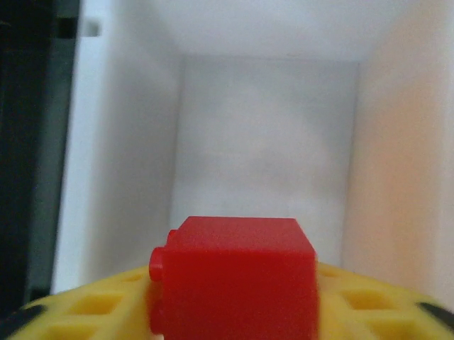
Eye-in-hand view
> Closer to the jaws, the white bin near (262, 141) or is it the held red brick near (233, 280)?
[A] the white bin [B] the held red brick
B
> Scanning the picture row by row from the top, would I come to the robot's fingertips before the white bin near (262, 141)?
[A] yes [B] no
B
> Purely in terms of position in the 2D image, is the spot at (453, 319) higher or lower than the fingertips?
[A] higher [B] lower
B
